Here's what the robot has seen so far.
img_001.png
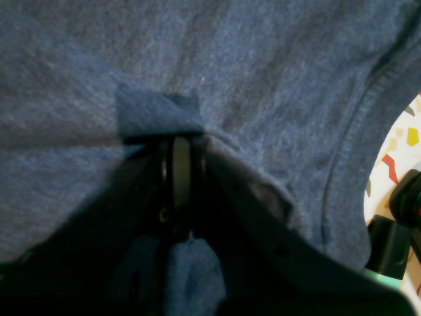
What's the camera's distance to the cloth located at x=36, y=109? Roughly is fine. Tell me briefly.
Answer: About 80 millimetres from the camera.
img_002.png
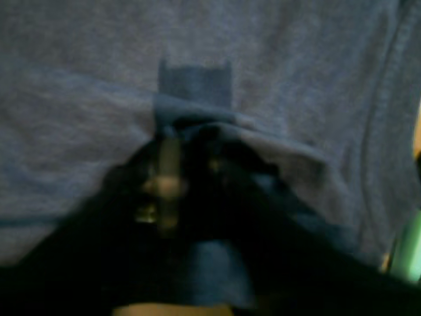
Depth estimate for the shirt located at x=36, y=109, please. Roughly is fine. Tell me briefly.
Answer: Looks like 84 millimetres.
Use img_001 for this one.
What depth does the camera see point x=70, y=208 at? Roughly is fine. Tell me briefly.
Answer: It's roughly 87 millimetres from the lens.
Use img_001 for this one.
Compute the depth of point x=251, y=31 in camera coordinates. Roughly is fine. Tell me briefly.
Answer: Somewhere near 118 millimetres.
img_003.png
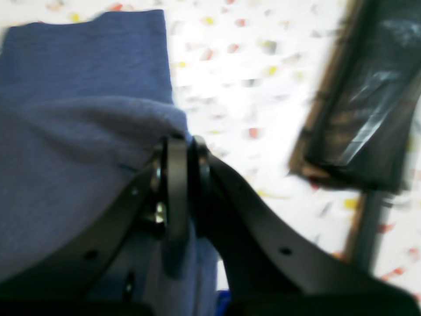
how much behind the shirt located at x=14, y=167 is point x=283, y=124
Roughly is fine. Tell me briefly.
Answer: 54 millimetres, approximately.
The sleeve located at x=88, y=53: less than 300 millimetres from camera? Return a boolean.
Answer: true
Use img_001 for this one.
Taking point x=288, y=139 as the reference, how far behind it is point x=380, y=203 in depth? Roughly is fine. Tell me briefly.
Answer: Point x=380, y=203 is farther by 49 millimetres.
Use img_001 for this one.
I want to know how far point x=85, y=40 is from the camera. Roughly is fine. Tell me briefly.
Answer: Approximately 91 millimetres.
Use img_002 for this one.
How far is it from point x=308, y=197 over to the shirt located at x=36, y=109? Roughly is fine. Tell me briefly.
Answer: I'd say 132 millimetres.
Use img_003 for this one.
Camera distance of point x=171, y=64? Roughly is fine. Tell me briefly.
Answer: 221 millimetres from the camera.
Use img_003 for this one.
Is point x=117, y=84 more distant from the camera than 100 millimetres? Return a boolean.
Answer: true
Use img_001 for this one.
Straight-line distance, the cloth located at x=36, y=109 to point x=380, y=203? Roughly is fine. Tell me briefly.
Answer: About 208 millimetres.
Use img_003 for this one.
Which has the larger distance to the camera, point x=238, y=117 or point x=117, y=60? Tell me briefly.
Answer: Looks like point x=238, y=117.
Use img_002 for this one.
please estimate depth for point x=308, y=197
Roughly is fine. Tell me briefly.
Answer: Somewhere near 133 millimetres.
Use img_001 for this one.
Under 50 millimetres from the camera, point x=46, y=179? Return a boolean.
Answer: false
